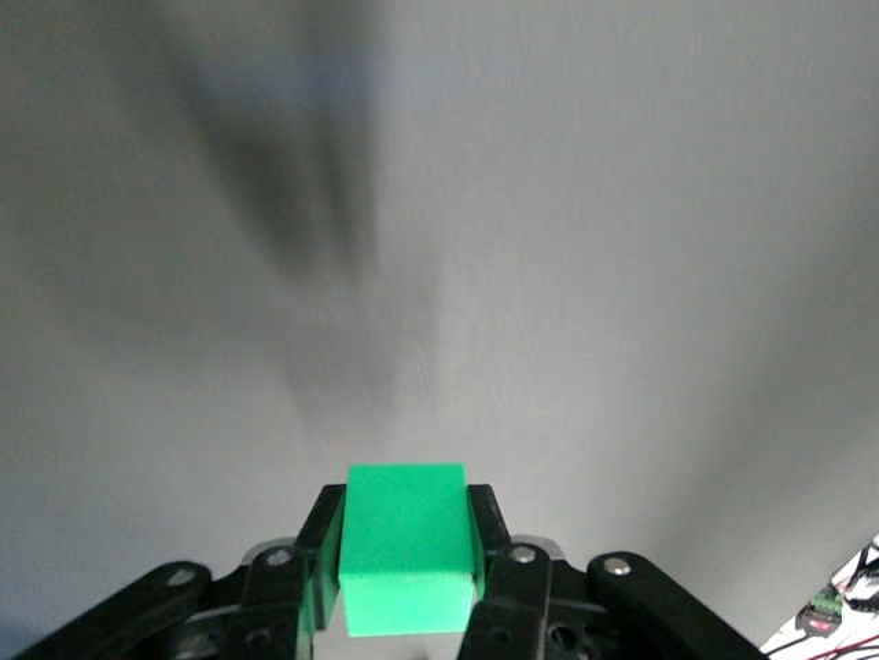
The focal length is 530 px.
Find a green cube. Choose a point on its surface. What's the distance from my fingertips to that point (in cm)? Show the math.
Where the fingertips would meet: pixel (410, 537), depth ≈ 16.4 cm
Green cube: pixel (407, 546), depth ≈ 14.0 cm
Forward = object depth - fingertip depth = 14.0 - 16.4 = -2.4 cm
Right of the fingertips ≈ 0.1 cm
Down from the fingertips ≈ -0.7 cm
Distance = √(forward² + right² + down²) = √((-2.4)² + 0.1² + (-0.7)²) = 2.5 cm
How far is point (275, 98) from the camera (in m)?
0.15
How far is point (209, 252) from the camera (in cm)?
18.2
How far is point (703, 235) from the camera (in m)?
0.21
